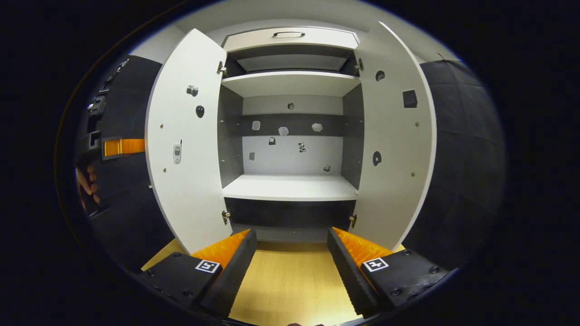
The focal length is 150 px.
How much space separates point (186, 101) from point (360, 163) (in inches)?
21.91

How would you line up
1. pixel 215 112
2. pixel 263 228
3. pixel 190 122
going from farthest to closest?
pixel 263 228 > pixel 215 112 > pixel 190 122

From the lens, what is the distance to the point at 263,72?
599mm

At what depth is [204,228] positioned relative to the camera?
343 mm

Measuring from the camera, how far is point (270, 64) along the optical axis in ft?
1.761

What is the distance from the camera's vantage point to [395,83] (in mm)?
191

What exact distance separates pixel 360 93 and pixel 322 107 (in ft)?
0.800

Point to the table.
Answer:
(290, 285)

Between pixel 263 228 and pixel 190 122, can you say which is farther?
pixel 263 228

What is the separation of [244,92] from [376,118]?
0.545m

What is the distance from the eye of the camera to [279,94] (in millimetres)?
604

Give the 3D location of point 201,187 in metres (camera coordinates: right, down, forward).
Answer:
(-0.252, 0.066, 0.351)

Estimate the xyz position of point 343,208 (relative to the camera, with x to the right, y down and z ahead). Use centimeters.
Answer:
(22.1, 20.3, 56.0)

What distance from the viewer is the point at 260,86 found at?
49.2 cm

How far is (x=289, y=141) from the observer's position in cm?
66.8

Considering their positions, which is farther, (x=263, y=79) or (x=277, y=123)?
(x=277, y=123)

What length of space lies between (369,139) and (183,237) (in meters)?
0.580

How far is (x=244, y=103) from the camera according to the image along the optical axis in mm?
631
